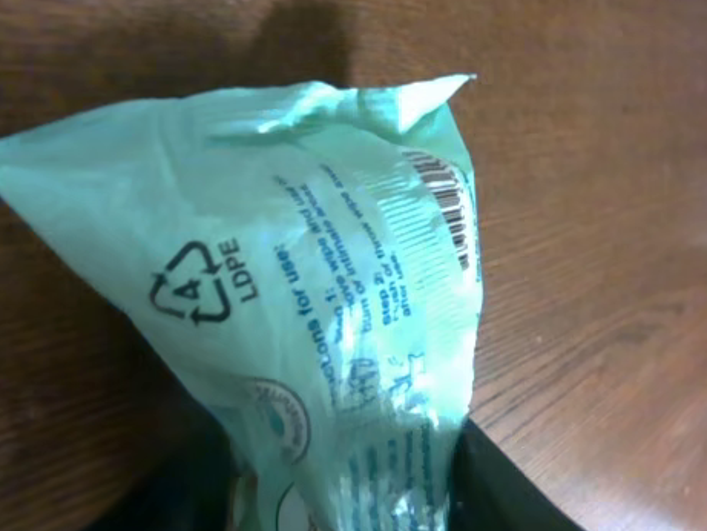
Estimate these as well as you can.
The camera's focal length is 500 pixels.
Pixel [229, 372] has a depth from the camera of 0.064 m.
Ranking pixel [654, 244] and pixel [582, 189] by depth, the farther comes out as pixel [654, 244].
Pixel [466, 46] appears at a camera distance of 0.132 m.
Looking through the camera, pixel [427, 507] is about 0.077 m away.
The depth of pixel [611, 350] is 0.228 m.
